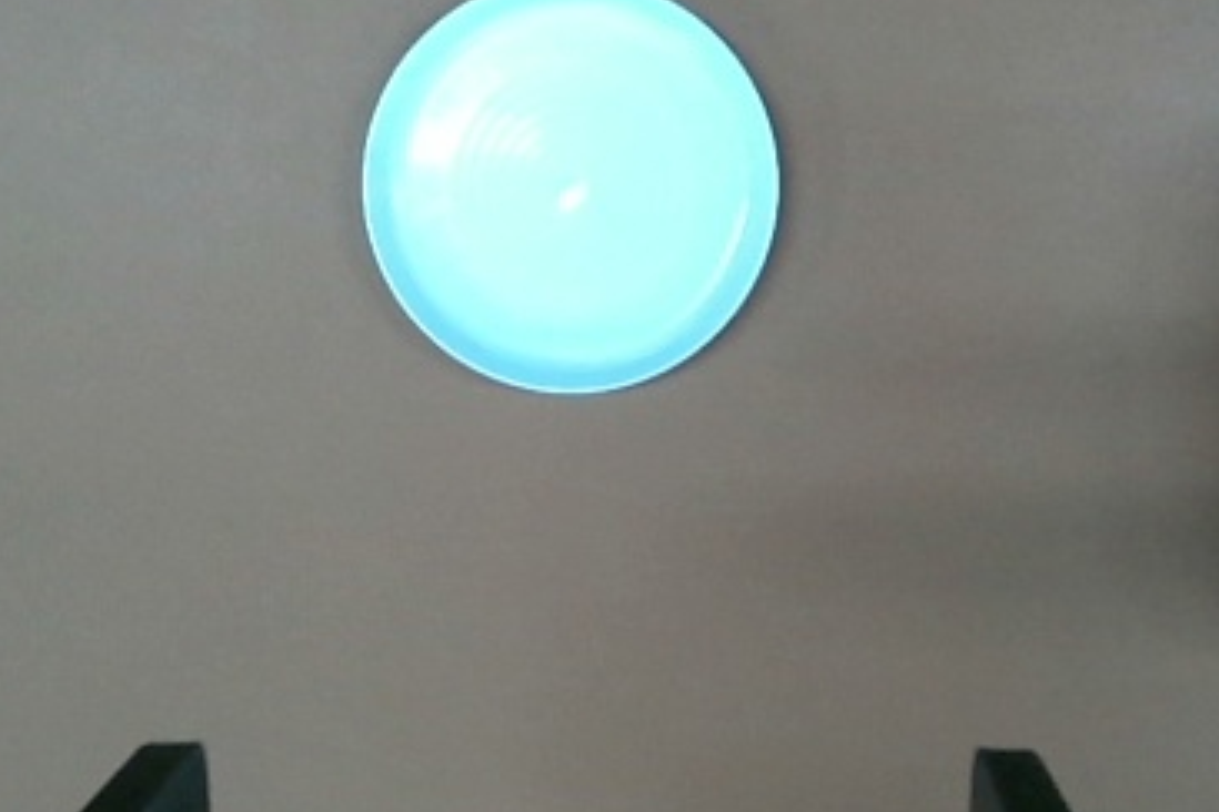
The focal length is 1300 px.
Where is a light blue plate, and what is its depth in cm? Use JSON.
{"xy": [574, 151], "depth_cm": 58.5}
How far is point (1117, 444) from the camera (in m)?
0.602
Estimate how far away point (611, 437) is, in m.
0.604
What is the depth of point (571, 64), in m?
0.580
